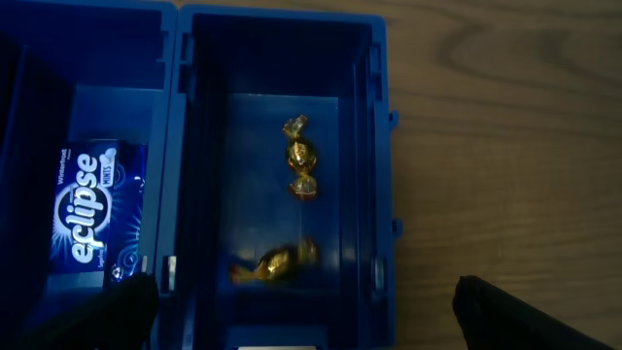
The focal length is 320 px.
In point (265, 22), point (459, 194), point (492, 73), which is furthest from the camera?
point (492, 73)

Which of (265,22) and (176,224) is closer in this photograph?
(176,224)

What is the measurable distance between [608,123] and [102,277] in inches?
15.11

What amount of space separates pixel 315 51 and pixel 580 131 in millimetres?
229

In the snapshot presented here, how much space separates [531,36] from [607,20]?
0.249 feet

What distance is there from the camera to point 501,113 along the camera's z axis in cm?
24.8

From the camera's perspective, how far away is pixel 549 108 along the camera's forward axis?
0.833 feet

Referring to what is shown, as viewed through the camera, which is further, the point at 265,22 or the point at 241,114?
the point at 241,114

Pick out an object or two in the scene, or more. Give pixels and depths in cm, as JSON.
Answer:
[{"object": "blue pack", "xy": [89, 219], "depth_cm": 18.1}]

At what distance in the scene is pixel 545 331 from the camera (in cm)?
6.5

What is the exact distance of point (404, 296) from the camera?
216mm

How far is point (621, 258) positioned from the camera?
0.238 meters

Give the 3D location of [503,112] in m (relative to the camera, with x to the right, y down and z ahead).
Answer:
(0.153, -0.052, 0.249)

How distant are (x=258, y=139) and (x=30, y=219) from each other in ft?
0.451

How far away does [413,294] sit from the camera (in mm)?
217

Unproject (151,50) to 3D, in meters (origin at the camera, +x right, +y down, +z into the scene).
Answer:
(-0.089, -0.072, 0.177)

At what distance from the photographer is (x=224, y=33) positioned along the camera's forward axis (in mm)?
164

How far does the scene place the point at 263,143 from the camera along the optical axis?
0.220 metres
